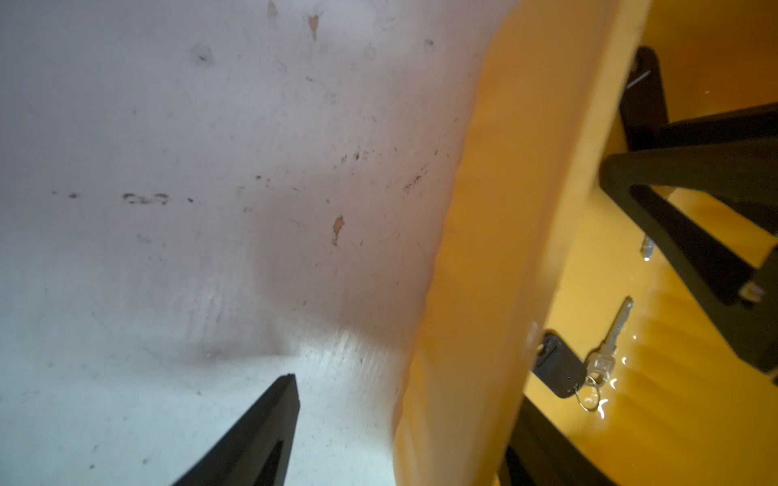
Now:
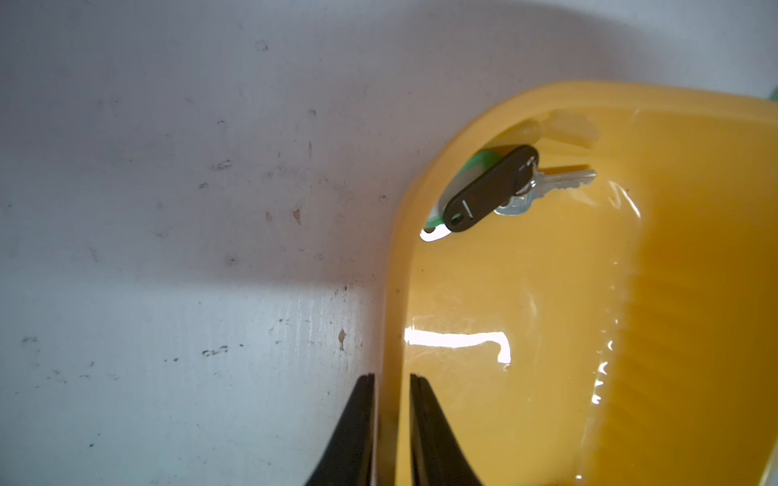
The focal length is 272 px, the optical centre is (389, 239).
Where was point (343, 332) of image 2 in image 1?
[341, 219]
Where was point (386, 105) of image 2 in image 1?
out of view
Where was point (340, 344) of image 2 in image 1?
[334, 235]
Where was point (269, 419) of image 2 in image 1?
[211, 325]
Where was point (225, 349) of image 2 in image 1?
[163, 199]
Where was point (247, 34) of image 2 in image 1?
out of view
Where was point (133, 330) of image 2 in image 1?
[2, 123]
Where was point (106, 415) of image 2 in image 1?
out of view
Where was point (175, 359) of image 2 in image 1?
[75, 194]
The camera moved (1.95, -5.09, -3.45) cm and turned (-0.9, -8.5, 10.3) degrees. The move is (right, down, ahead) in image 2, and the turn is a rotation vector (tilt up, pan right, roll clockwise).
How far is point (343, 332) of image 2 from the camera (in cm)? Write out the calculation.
Same point in image 1: (341, 219)
Lens distortion: small
Without the rotation = (341, 219) rotated by (0.9, 8.5, -10.3) degrees = (378, 220)
Parallax in y = 220 − 332 = -112 px
Pixels from centre = 220 − 239 = -19 px
Depth = (focal length × move down − pixels from centre × move ahead) / parallax = (272 × (-5.09) − (-19) × (-3.45)) / (-112) = (-1384.48 − 65.55) / (-112) = -1450.03 / (-112) = 12.9 cm
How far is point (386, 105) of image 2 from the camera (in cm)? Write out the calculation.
Same point in image 1: out of view, so can't triangulate
Estimated depth ≈ 11.9 cm
